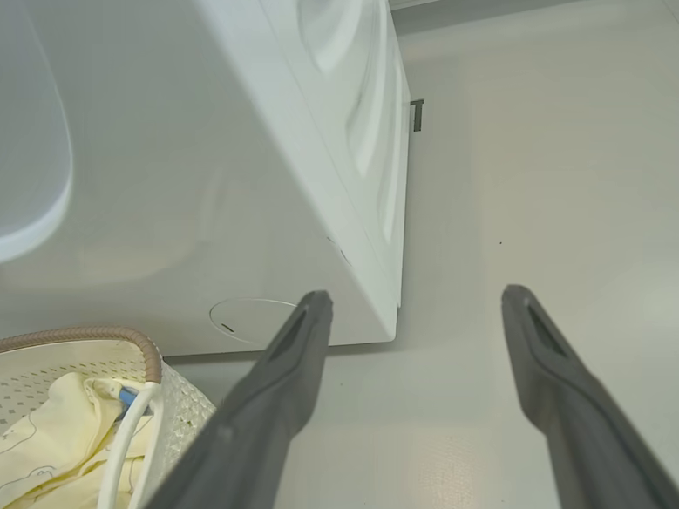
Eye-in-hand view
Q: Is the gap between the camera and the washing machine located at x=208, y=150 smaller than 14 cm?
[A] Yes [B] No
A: B
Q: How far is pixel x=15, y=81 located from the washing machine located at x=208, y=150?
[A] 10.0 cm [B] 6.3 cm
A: A
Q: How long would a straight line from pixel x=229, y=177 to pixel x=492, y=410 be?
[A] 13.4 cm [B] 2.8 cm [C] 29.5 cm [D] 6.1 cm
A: C
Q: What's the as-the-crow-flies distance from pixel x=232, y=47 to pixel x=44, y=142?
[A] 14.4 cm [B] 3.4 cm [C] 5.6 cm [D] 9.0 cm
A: A
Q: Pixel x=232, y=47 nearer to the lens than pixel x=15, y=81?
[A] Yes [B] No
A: A
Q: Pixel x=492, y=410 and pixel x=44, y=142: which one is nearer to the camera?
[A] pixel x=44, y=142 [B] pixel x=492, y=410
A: A
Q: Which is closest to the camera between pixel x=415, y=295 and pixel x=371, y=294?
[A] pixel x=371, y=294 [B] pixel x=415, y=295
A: A
